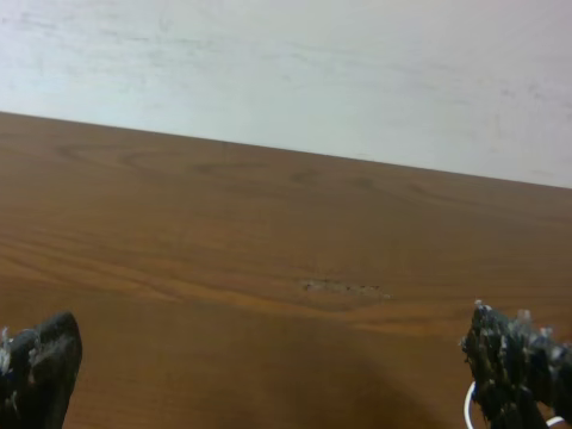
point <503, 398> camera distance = 8 cm.
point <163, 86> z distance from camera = 57 cm.
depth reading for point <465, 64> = 53 cm.
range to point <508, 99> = 55 cm.
